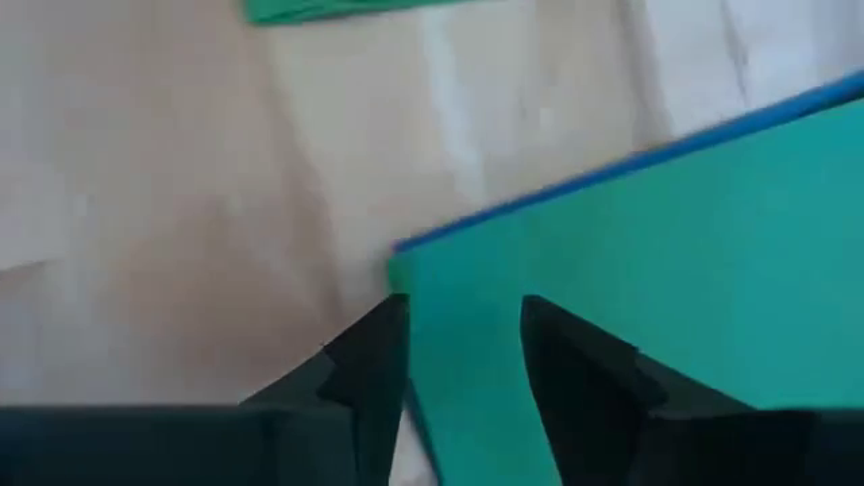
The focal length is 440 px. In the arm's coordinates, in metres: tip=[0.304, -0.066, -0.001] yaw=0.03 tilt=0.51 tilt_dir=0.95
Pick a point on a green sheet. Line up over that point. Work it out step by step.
Green sheet: pixel (699, 254)
Going straight down, the gripper lands at: (452, 312)
Offset right in the picture ≈ 0.095 m
Offset up in the picture ≈ 0.016 m
Picture right, in the arm's axes = (cos(yaw), sin(yaw)) = (cos(0.03), sin(0.03)) = (1.000, 0.030)
Picture up, in the arm's axes = (-sin(yaw), cos(yaw)) = (-0.030, 1.000)
Move = offset right * picture right + offset up * picture up = 0.095 * (1.000, 0.030) + 0.016 * (-0.030, 1.000) = (0.095, 0.019) m
New position = tip + move = (0.304, -0.066) + (0.095, 0.019) = (0.399, -0.047) m
Length of the move = sqrt(0.095^2 + 0.019^2) = 0.097 m
Lined up before the move (within 0.02 m)? 0.097 >= 0.02, so no
